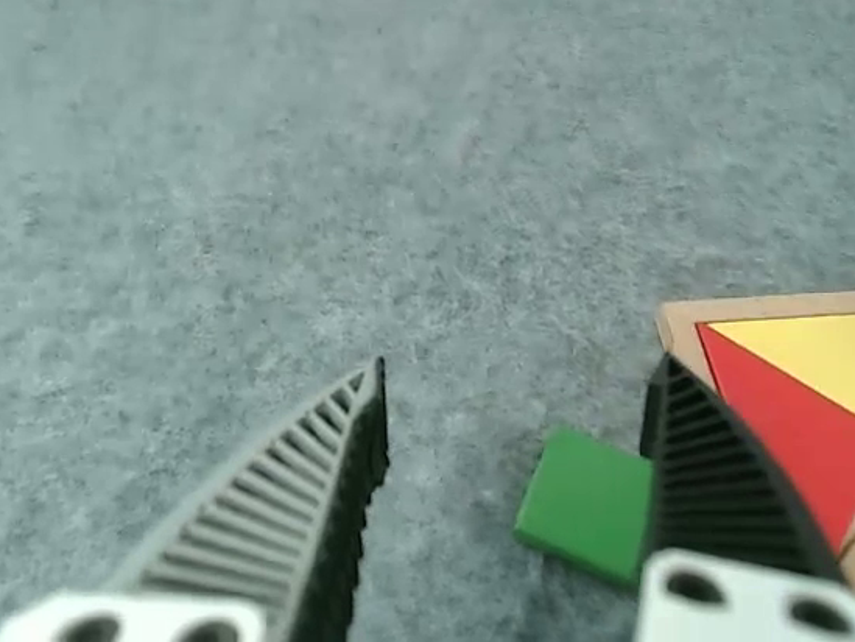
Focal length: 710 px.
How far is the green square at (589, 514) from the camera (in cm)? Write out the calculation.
True size ~ 3.3 cm
Edges: (570, 562), (616, 448)
Apparent size = sqrt((616 - 570)**2 + (562 - 448)**2) = 123 px
Distance = focal length * true size / apparent size = 710 * 3.3 / 123 = 19.0 cm
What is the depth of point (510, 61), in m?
0.295
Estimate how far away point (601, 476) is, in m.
0.191
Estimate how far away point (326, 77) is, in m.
0.297
